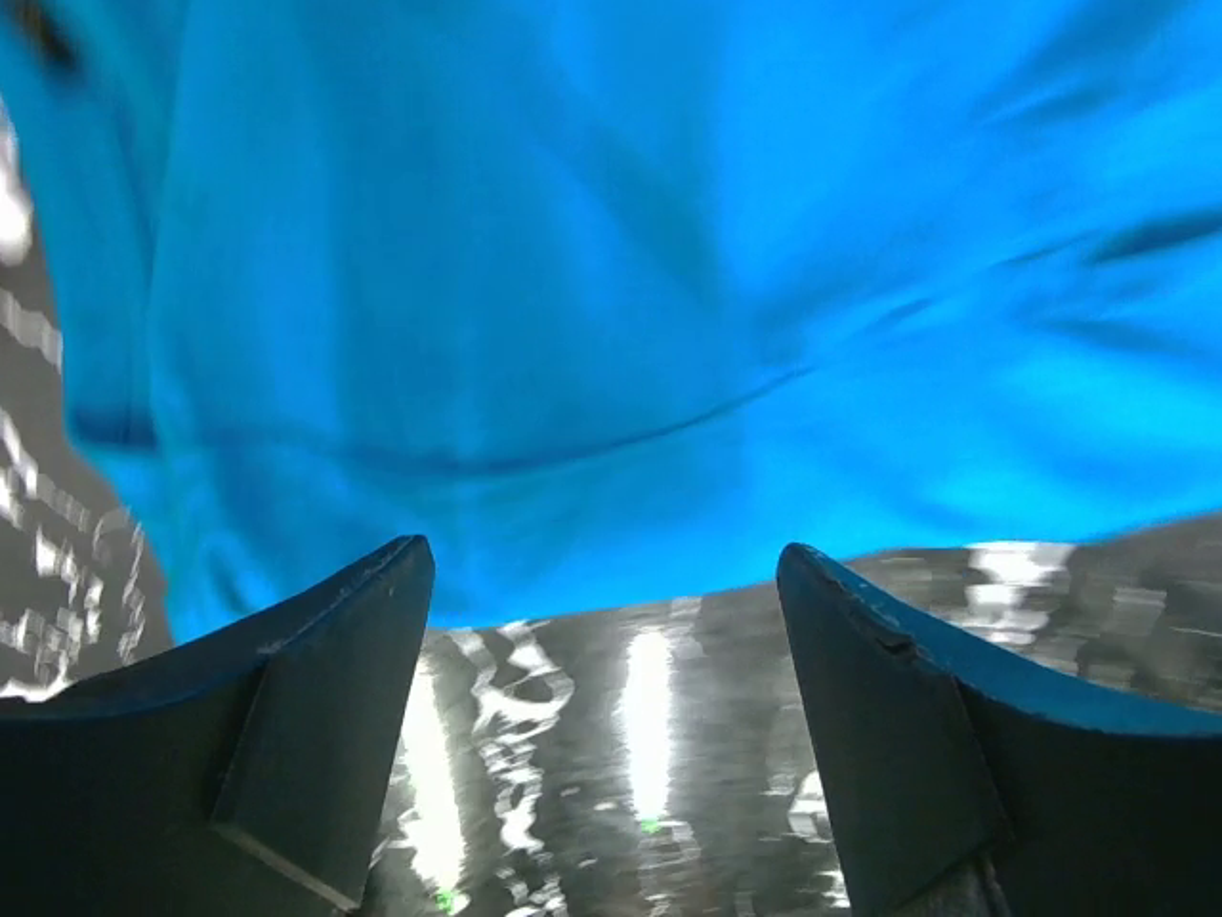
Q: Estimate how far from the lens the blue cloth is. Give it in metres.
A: About 0.170 m
